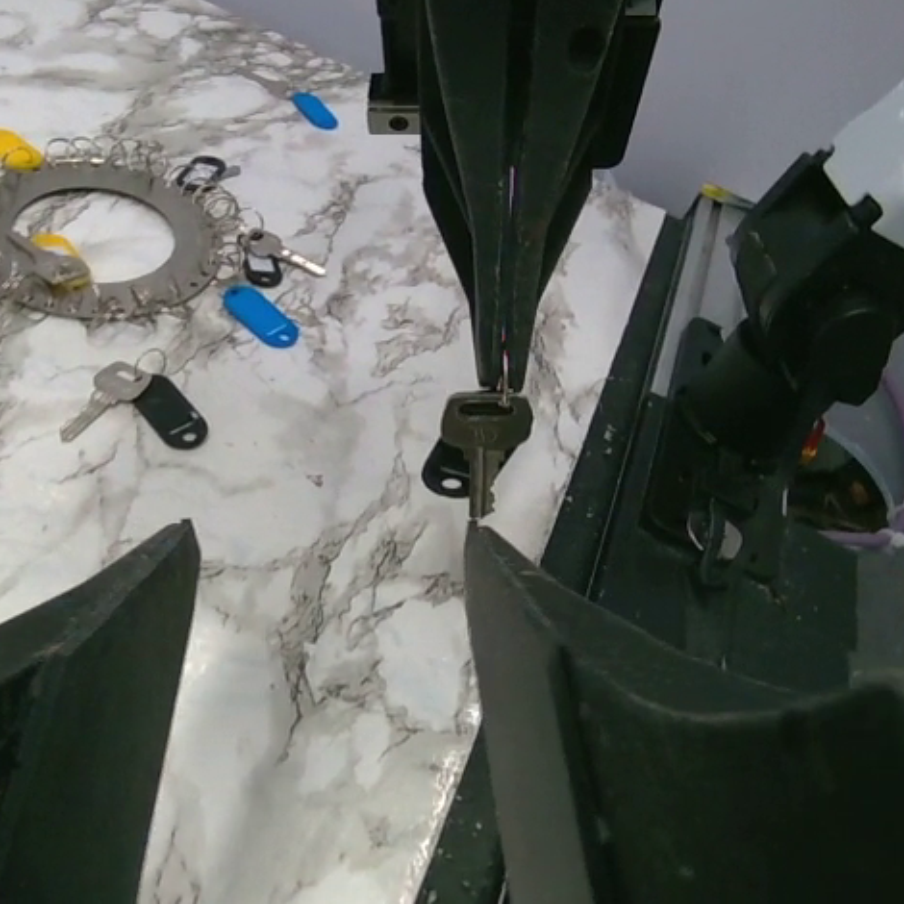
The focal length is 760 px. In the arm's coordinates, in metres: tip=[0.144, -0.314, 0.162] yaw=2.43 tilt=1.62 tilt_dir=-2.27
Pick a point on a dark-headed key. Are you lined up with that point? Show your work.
Dark-headed key: at (481, 437)
Going straight down, the gripper lands at: (249, 794)
Gap right in the picture ≈ 0.043 m
Gap up in the picture ≈ 0.053 m
Picture right, in the arm's axes = (cos(yaw), sin(yaw)) = (cos(2.43), sin(2.43)) = (-0.757, 0.653)
Picture up, in the arm's axes = (-sin(yaw), cos(yaw)) = (-0.653, -0.757)
Move = gap right · picture right + gap up · picture up = 0.043 · (-0.757, 0.653) + 0.053 · (-0.653, -0.757) = (-0.067, -0.012) m
Target = tip + move = (0.144, -0.314) + (-0.067, -0.012) = (0.077, -0.326) m
Distance to move = √((-0.067)² + (-0.012)²) = 0.068 m
Lined up (within 0.02 m)? 0.068 ≥ 0.02, so no
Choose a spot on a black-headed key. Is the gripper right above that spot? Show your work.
Black-headed key: at (141, 402)
Going straight down, the gripper lands at: (249, 794)
Gap right in the picture ≈ -0.067 m
Gap up in the picture ≈ 0.165 m
Picture right, in the arm's axes = (cos(yaw), sin(yaw)) = (cos(2.43), sin(2.43)) = (-0.757, 0.653)
Picture up, in the arm's axes = (-sin(yaw), cos(yaw)) = (-0.653, -0.757)
Move = gap right · picture right + gap up · picture up = -0.067 · (-0.757, 0.653) + 0.165 · (-0.653, -0.757) = (-0.057, -0.169) m
Target = tip + move = (0.144, -0.314) + (-0.057, -0.169) = (0.087, -0.483) m
Distance to move = √((-0.057)² + (-0.169)²) = 0.178 m
Lined up (within 0.02 m)? 0.178 ≥ 0.02, so no
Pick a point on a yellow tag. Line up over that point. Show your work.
Yellow tag: at (12, 149)
Going straight down, the gripper lands at: (249, 794)
Gap right in the picture ≈ -0.180 m
Gap up in the picture ≈ 0.349 m
Picture right, in the arm's axes = (cos(yaw), sin(yaw)) = (cos(2.43), sin(2.43)) = (-0.757, 0.653)
Picture up, in the arm's axes = (-sin(yaw), cos(yaw)) = (-0.653, -0.757)
Move = gap right · picture right + gap up · picture up = -0.180 · (-0.757, 0.653) + 0.349 · (-0.653, -0.757) = (-0.092, -0.382) m
Target = tip + move = (0.144, -0.314) + (-0.092, -0.382) = (0.052, -0.696) m
Distance to move = √((-0.092)² + (-0.382)²) = 0.393 m
Lined up to begin with (within 0.02 m)? 0.393 ≥ 0.02, so no
